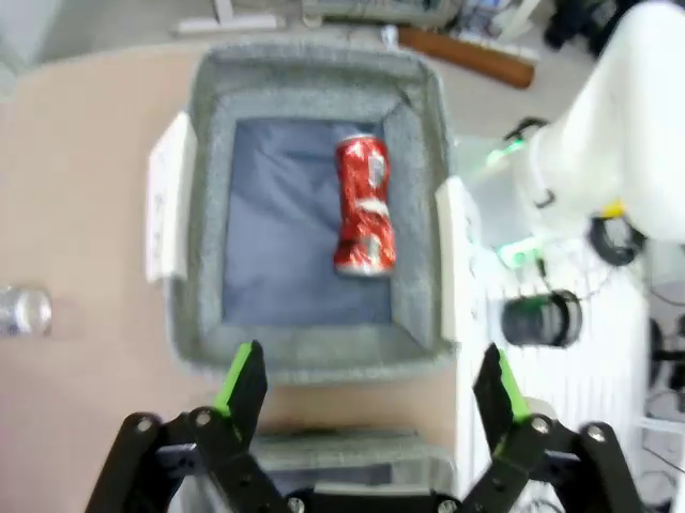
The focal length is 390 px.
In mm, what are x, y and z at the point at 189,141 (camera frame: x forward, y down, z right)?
(286, -97, -123)

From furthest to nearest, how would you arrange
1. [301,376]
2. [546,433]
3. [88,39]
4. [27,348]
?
1. [88,39]
2. [27,348]
3. [301,376]
4. [546,433]

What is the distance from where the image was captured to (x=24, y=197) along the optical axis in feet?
1.115

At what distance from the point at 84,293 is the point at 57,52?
5.416 ft

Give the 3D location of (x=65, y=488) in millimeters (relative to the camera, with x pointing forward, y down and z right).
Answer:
(294, 249, -304)

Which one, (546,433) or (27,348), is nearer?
(546,433)

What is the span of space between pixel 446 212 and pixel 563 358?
413 millimetres

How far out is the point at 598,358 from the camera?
562mm

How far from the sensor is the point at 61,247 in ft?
1.113

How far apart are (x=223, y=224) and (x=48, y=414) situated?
0.939 feet

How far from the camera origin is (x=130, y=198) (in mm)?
359

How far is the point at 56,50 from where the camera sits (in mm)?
1211

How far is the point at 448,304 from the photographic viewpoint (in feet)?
0.996

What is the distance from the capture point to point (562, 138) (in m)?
0.340

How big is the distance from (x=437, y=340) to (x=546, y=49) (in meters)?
1.927

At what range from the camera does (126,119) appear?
373 millimetres

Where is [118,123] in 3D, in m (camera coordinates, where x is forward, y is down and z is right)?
(0.370, -0.157, -0.254)

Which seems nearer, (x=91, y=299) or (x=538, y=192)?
(x=91, y=299)

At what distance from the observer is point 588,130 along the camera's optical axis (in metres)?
0.303

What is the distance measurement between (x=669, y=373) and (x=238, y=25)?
175.9 centimetres

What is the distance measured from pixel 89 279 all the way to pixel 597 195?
0.543 meters

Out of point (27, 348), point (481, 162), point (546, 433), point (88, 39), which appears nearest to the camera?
point (546, 433)
